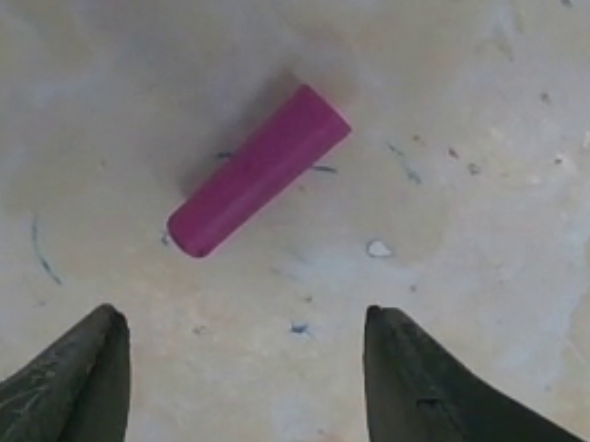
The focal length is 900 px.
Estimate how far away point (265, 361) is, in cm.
20.0
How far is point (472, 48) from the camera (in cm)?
16.7
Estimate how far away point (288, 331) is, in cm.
19.7
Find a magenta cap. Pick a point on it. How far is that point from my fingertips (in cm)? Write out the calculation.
Where the fingertips would meet: pixel (250, 342), depth ~ 14.9 cm
Magenta cap: pixel (306, 128), depth ~ 16.4 cm
Forward = object depth - fingertip depth = 16.4 - 14.9 = 1.5 cm
Right of the fingertips ~ 1.0 cm
Down from the fingertips ~ -3.7 cm
Distance = sqrt(forward**2 + right**2 + down**2) = sqrt(1.5**2 + 1.0**2 + (-3.7)**2) = 4.1 cm
